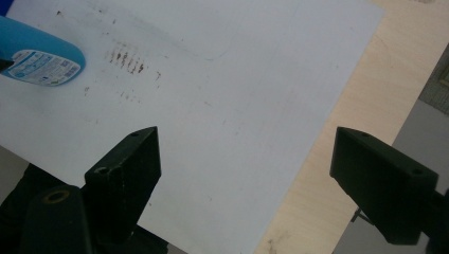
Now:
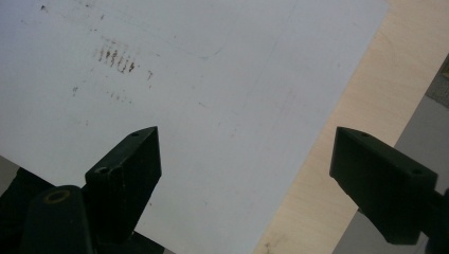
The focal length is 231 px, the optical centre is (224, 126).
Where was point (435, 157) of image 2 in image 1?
[435, 162]
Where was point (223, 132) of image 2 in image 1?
[228, 130]
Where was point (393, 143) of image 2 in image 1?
[391, 142]
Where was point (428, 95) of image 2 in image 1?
[425, 101]
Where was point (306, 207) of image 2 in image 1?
[308, 204]
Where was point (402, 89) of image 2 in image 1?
[399, 90]
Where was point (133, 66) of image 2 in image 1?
[143, 67]
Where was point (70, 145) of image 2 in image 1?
[80, 143]
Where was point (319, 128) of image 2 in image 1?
[319, 127]
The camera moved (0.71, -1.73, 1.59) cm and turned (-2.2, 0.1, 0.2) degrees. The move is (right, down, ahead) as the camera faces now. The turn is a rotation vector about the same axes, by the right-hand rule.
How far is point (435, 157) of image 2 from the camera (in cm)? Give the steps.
Match in image 1: (435, 162)
Lens distortion: small
Corrected for the turn = (435, 162) rotated by (2.2, -0.1, -0.2) degrees = (433, 152)
Disparity in y = 152 − 157 = -5 px, too small to triangulate
Depth ≈ 101.7 cm
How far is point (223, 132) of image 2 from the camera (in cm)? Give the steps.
Match in image 1: (228, 130)
Lens distortion: small
Corrected for the turn = (228, 130) rotated by (2.2, -0.1, -0.2) degrees = (228, 121)
Disparity in y = 121 − 132 = -11 px
Pixels from centre = 121 − 126 = -5 px
Depth = (focal length × move down − pixels from centre × move ahead) ÷ disparity = (231 × (-1.73) − (-5) × 1.59) ÷ (-11) = (-399.63 − (-7.95)) ÷ (-11) = -391.68 ÷ (-11) = 35.6 cm
